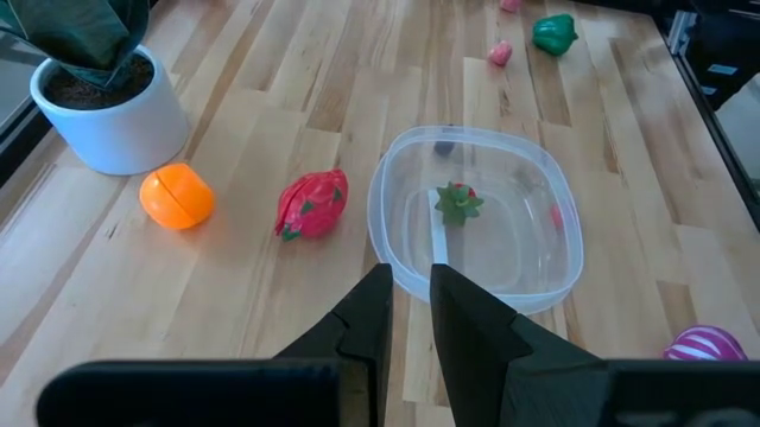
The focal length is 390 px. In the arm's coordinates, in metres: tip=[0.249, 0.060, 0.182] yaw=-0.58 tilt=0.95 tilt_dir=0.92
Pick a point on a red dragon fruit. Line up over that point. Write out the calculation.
Red dragon fruit: pixel (312, 203)
Where the gripper would land: (370, 401)
Offset right in the image ≈ -0.051 m
Offset up in the image ≈ 0.134 m
Image right, in the arm's axes = (cos(yaw), sin(yaw)) = (cos(-0.58), sin(-0.58)) = (0.836, -0.548)
Image up, in the arm's axes = (-sin(yaw), cos(yaw)) = (0.548, 0.836)
Move = offset right × image right + offset up × image up = -0.051 × (0.836, -0.548) + 0.134 × (0.548, 0.836) = (0.031, 0.140) m
Target = tip + move = (0.249, 0.060) + (0.031, 0.140) = (0.280, 0.200) m
Distance to move = √(0.031² + 0.140²) = 0.143 m
Lined up already (within 0.02 m)? 0.143 ≥ 0.02, so no
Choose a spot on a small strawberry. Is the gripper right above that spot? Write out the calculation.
Small strawberry: pixel (456, 203)
Where the gripper would land: (370, 401)
Offset right in the image ≈ 0.077 m
Offset up in the image ≈ 0.171 m
Image right, in the arm's axes = (cos(yaw), sin(yaw)) = (cos(-0.58), sin(-0.58)) = (0.836, -0.548)
Image up, in the arm's axes = (-sin(yaw), cos(yaw)) = (0.548, 0.836)
Move = offset right × image right + offset up × image up = 0.077 × (0.836, -0.548) + 0.171 × (0.548, 0.836) = (0.158, 0.101) m
Target = tip + move = (0.249, 0.060) + (0.158, 0.101) = (0.407, 0.161) m
Distance to move = √(0.158² + 0.101²) = 0.188 m
Lined up (within 0.02 m)? 0.188 ≥ 0.02, so no
